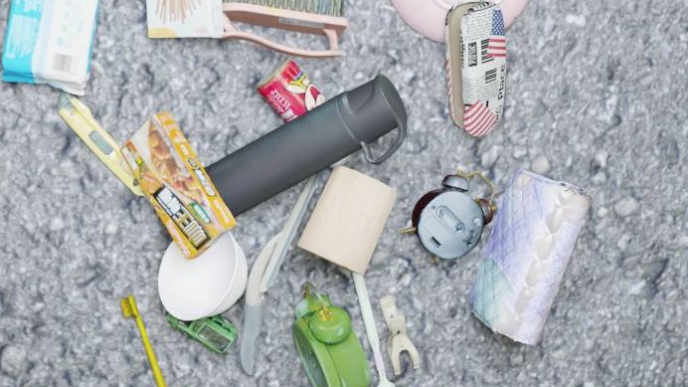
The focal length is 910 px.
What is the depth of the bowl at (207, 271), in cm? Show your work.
Edges: (157, 277), (247, 277)
True size across the view ≈ 10.5 cm
Apparent size = 247 - 157 = 90 px
Distance = focal length * true size / apparent size = 910 * 10.5 / 90 = 106.2 cm
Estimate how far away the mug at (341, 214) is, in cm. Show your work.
Edges: (369, 176), (330, 261)
True size across the view ≈ 10.9 cm
Apparent size = sqrt((369 - 330)^2 + (261 - 176)^2) = 94 px
Distance = focal length * true size / apparent size = 910 * 10.9 / 94 = 105.5 cm
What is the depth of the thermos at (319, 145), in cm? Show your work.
Edges: (219, 192), (403, 103)
True size across the view ≈ 22.8 cm
Apparent size = sqrt((403 - 219)^2 + (192 - 103)^2) = 204 px
Distance = focal length * true size / apparent size = 910 * 22.8 / 204 = 101.7 cm
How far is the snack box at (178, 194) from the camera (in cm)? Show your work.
Edges: (142, 126), (212, 242)
True size across the view ≈ 15.3 cm
Apparent size = sqrt((212 - 142)^2 + (242 - 126)^2) = 135 px
Distance = focal length * true size / apparent size = 910 * 15.3 / 135 = 103.1 cm
